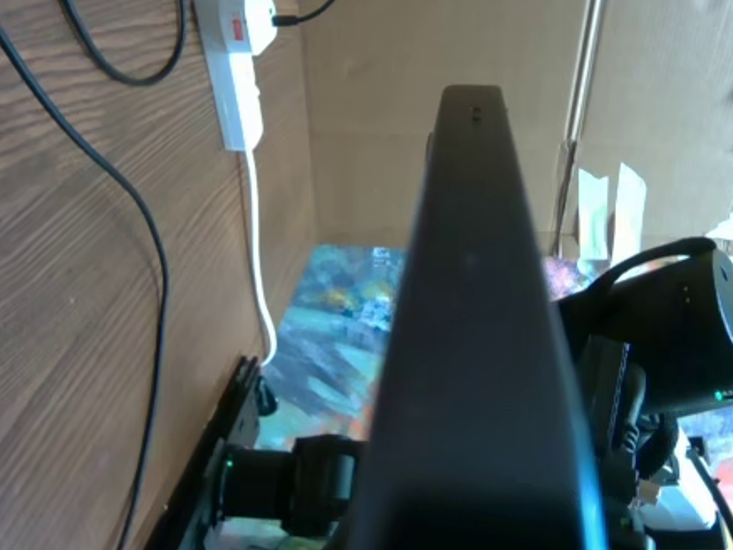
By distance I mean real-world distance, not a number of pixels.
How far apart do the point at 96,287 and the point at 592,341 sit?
0.323m

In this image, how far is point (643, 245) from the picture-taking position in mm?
961

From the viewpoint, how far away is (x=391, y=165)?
3.110 feet

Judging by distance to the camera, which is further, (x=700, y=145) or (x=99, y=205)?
(x=700, y=145)

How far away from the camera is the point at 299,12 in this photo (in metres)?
0.838

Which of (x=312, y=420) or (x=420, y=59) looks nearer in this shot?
(x=420, y=59)

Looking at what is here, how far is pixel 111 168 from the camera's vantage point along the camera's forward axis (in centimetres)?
38.6

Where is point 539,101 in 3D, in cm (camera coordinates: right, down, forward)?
(28.0, -28.1, 85.4)

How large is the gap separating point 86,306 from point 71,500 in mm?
124

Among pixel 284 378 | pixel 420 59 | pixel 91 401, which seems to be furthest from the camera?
pixel 284 378

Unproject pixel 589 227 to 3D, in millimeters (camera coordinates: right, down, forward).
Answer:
(408, -88, 957)

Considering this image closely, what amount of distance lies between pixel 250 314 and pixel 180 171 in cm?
24.1

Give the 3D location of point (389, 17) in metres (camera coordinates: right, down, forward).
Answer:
(0.037, -0.390, 0.825)

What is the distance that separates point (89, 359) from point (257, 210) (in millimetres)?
311

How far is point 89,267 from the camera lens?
14.80 inches

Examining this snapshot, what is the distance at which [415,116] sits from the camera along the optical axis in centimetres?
89.7

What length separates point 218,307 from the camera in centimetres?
58.8

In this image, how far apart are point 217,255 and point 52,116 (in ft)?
0.903

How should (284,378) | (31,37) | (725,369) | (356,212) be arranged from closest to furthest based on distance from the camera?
1. (725,369)
2. (31,37)
3. (356,212)
4. (284,378)

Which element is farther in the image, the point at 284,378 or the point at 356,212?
the point at 284,378

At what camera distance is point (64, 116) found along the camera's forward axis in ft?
1.068

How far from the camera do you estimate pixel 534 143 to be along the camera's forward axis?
2.925 ft

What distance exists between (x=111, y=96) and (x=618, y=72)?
73.4 cm
